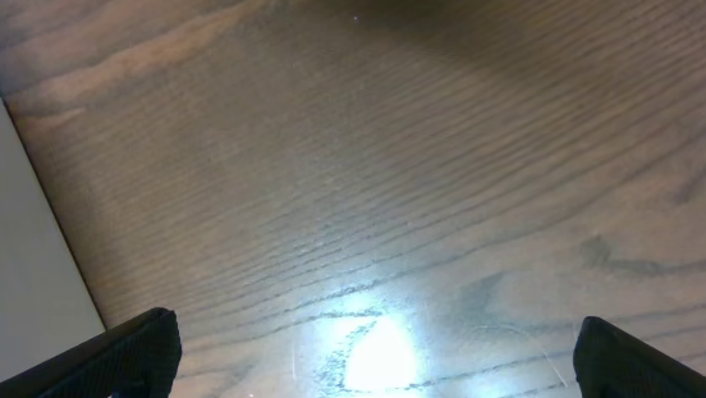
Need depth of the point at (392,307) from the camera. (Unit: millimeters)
About 244 mm from the camera.
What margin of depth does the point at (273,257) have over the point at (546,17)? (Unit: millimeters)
I'd say 43 mm.
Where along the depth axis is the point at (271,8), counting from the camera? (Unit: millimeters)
Roughly 225 mm.
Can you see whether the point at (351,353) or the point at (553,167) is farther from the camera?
The farther one is the point at (351,353).
